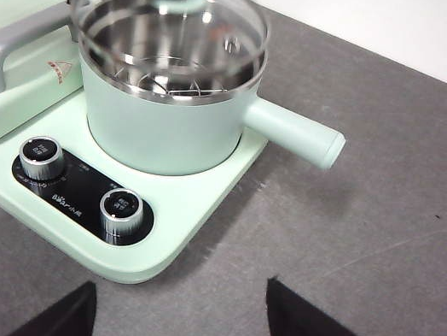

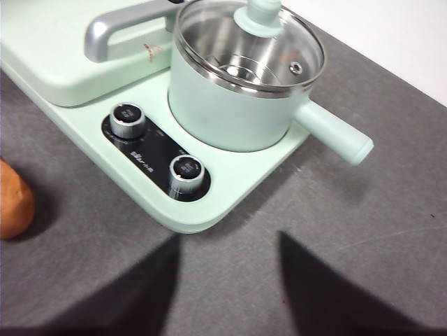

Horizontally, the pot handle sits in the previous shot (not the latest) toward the right.
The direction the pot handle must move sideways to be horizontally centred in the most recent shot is left.
